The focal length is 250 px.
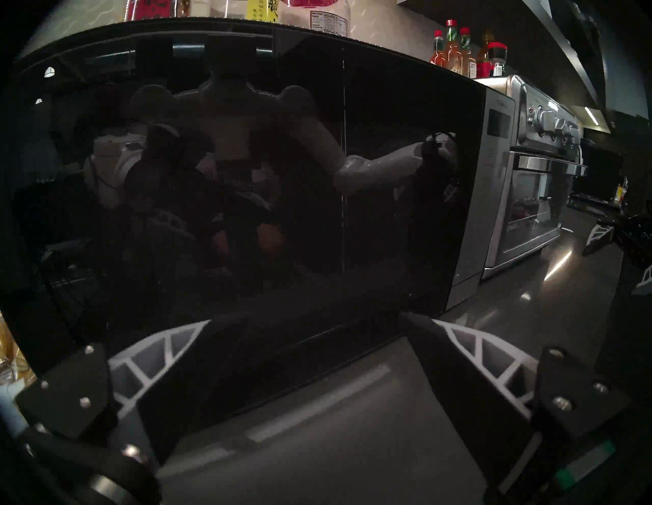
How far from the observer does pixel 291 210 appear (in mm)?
173

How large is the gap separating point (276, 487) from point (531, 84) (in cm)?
58.1

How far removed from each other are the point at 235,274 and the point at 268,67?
0.132m

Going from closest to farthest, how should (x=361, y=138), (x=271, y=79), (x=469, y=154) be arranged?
(x=271, y=79) → (x=361, y=138) → (x=469, y=154)

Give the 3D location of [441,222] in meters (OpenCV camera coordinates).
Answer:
(0.129, -0.032, 0.265)

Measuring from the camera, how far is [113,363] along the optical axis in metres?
0.061

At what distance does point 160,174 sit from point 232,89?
2.45 inches

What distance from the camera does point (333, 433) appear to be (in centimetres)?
20.6

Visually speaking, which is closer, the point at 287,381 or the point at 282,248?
the point at 282,248

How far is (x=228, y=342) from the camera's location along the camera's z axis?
0.312 ft

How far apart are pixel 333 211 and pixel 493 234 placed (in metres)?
0.314

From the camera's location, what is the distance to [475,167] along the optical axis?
10.38 inches

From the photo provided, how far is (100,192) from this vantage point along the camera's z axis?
0.369ft

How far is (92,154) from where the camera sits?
0.105 m

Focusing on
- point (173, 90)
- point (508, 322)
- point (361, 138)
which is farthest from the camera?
point (508, 322)

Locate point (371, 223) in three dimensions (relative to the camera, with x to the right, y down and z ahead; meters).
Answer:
(0.041, -0.024, 0.214)

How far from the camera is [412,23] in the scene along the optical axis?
58.3 cm

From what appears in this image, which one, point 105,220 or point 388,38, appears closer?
point 105,220

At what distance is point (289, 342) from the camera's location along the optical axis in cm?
21.5

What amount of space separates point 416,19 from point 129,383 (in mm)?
929

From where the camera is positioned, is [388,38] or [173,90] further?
[388,38]

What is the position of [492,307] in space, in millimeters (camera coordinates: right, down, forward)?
(270, 91, 370)

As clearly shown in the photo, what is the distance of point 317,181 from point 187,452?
252 mm
